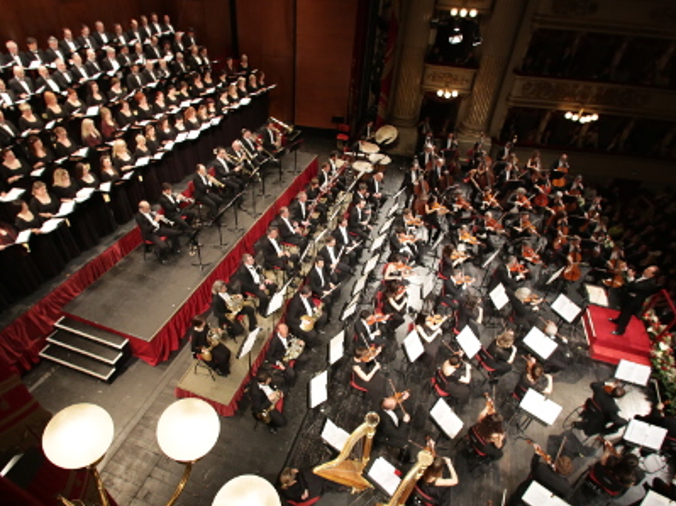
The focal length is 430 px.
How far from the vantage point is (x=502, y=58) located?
583 inches

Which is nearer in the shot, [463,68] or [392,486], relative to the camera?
[392,486]

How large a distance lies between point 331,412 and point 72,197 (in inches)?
244

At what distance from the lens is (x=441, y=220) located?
1143 centimetres

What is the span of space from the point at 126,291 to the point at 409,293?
5.81 metres

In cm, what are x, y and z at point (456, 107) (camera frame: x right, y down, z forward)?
(446, -544, 1667)

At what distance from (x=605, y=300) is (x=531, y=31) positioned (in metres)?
9.07

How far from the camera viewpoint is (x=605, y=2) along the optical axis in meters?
13.3

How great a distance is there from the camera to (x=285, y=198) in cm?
1251

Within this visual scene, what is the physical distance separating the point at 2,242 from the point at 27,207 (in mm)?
1027

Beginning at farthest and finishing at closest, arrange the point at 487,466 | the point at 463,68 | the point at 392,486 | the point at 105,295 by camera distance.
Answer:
the point at 463,68, the point at 105,295, the point at 487,466, the point at 392,486

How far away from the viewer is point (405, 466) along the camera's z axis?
6.28 meters

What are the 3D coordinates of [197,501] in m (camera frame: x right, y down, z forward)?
(-1.91, 3.39, 5.72)

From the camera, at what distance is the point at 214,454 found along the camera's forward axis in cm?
639

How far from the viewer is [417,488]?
5500 millimetres

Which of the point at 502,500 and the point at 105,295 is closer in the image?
the point at 502,500

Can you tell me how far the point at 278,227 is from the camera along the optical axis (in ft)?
31.7

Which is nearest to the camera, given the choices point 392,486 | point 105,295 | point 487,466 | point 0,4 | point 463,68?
point 392,486

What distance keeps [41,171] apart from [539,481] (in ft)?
31.1

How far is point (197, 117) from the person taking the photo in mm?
11504

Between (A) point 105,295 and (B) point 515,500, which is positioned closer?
(B) point 515,500

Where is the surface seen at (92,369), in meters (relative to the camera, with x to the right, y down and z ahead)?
(-4.15, 1.99, 7.24)

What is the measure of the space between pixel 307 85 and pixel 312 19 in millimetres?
2177
